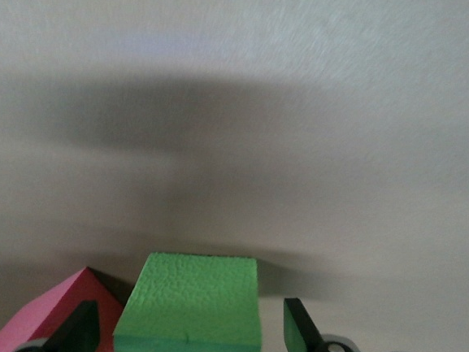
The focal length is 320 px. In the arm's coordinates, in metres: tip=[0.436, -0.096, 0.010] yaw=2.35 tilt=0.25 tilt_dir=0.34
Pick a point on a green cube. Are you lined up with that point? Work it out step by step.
Green cube: at (191, 306)
Going straight down, the gripper lands at: (191, 302)
Gap right in the image ≈ 0.004 m
Gap up in the image ≈ 0.020 m
Image right, in the arm's axes = (cos(yaw), sin(yaw)) = (cos(2.35), sin(2.35)) = (-0.703, 0.711)
Image up, in the arm's axes = (-sin(yaw), cos(yaw)) = (-0.711, -0.703)
Move = gap right × image right + gap up × image up = 0.004 × (-0.703, 0.711) + 0.020 × (-0.711, -0.703) = (-0.017, -0.011) m
Goal = tip + move = (0.436, -0.096) + (-0.017, -0.011) = (0.419, -0.107) m
Distance to move = √((-0.017)² + (-0.011)²) = 0.02025 m
Lined up (within 0.02 m)? 0.02025 ≥ 0.02, so no
